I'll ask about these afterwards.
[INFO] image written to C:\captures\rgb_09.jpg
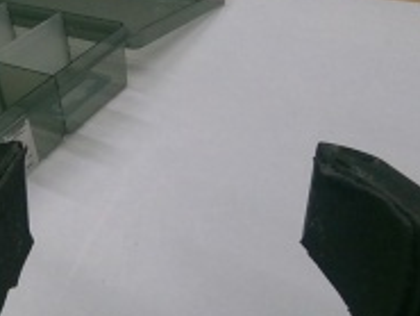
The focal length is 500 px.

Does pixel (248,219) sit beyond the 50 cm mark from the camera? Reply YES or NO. NO.
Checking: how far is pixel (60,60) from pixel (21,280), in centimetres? My estimate is 16.1 cm.
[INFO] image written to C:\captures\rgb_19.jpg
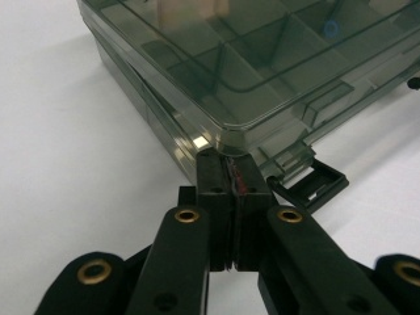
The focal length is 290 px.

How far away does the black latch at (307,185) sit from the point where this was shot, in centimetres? Somewhere near 12.8 cm.
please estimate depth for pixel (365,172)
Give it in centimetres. I'd estimate 17.3 cm.
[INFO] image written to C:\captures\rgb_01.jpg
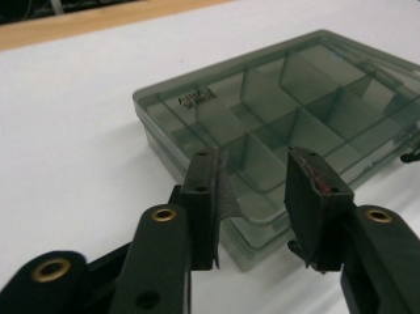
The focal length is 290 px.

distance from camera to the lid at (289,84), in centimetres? That's 26.9 cm.
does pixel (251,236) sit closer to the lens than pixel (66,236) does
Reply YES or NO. YES.
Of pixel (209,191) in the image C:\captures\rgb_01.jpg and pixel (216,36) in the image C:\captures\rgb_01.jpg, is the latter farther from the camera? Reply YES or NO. YES.
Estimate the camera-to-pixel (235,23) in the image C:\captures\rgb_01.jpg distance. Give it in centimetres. That's 36.6 cm.
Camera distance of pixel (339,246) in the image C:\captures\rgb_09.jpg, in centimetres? I'd estimate 9.6 cm.
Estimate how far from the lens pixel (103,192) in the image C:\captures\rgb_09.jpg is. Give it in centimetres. About 23.4 cm.
